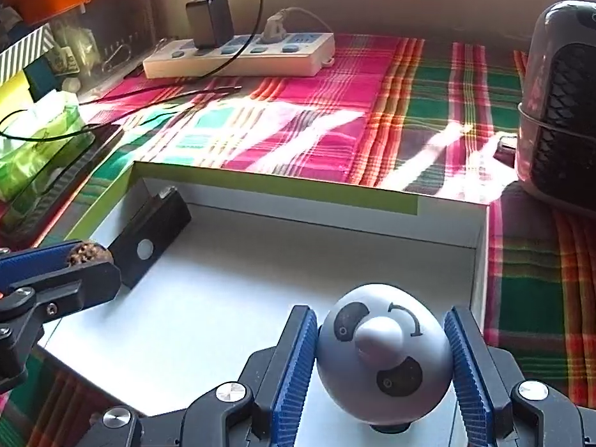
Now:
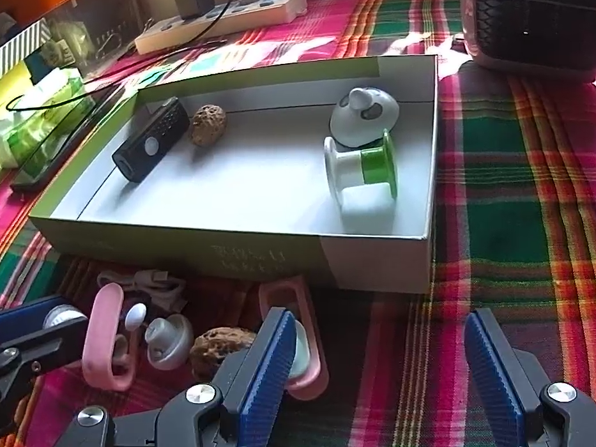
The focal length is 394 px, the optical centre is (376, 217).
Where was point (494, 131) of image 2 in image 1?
[534, 301]
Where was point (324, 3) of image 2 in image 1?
[354, 53]
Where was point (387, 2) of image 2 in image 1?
[424, 66]
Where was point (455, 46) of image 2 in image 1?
[500, 155]
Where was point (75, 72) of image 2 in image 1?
[72, 99]
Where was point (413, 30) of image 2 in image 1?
[453, 117]
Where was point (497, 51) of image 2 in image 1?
[552, 187]
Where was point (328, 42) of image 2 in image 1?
[356, 119]
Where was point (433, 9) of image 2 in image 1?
[475, 84]
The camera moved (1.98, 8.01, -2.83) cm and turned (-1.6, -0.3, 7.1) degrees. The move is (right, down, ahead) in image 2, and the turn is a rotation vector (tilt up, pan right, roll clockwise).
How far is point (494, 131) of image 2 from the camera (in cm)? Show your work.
Same point in image 1: (534, 301)
Lens distortion: too large to triangulate
Estimated depth: about 22.4 cm
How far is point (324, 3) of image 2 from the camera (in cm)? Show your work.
Same point in image 1: (354, 53)
Lens distortion: too large to triangulate
Estimated depth: about 45.7 cm
